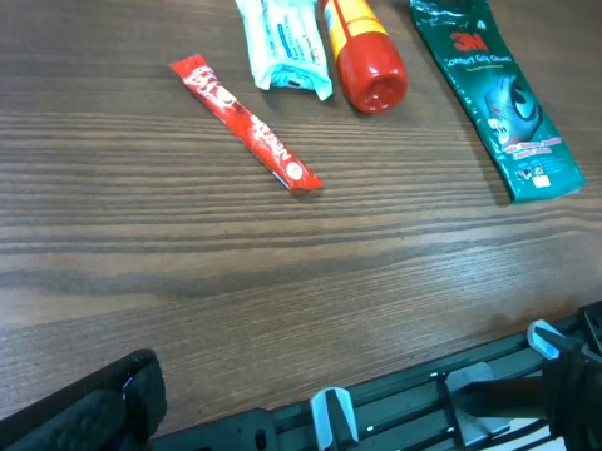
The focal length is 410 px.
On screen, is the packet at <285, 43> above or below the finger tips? above
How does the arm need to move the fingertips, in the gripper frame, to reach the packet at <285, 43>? 7 centimeters left, then 6 centimeters up, then 32 centimeters forward
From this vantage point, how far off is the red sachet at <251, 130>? about 33 centimeters
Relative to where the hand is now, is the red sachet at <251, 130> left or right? left
